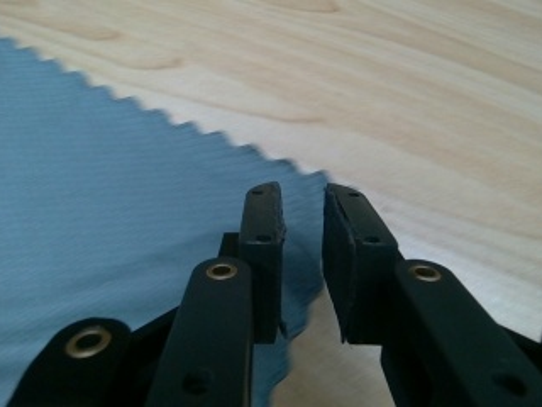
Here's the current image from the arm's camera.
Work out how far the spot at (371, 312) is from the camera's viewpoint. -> about 7.7cm
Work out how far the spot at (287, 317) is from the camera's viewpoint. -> about 10.2cm
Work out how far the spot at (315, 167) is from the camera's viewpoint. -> about 13.5cm
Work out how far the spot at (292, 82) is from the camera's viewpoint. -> about 15.2cm
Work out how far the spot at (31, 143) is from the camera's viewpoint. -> about 13.8cm
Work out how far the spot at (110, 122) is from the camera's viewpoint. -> about 14.2cm
